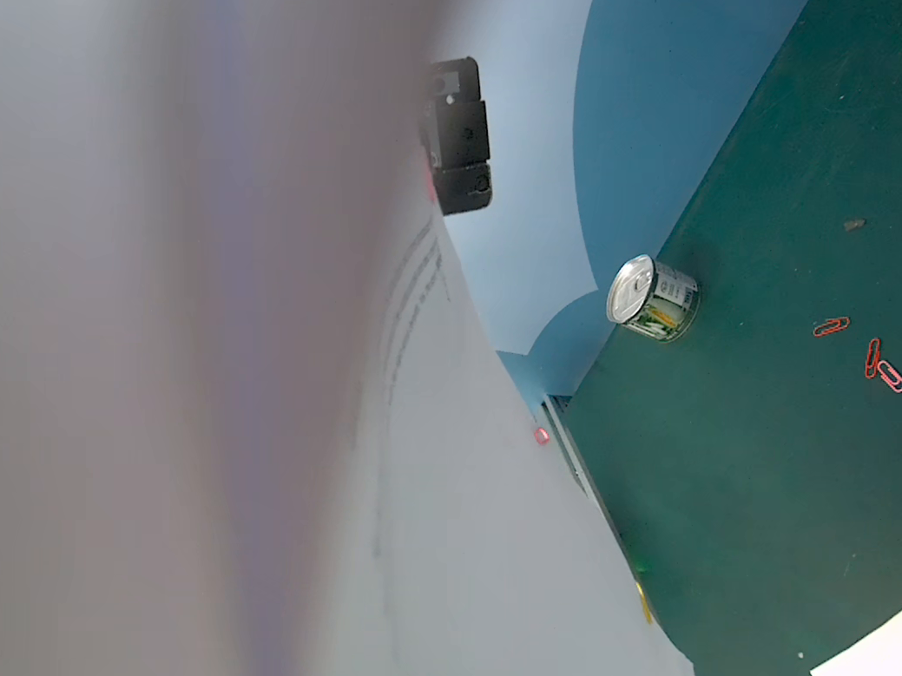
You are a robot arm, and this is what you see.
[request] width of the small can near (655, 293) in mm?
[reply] 93mm.
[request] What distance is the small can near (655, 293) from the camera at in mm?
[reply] 614mm.
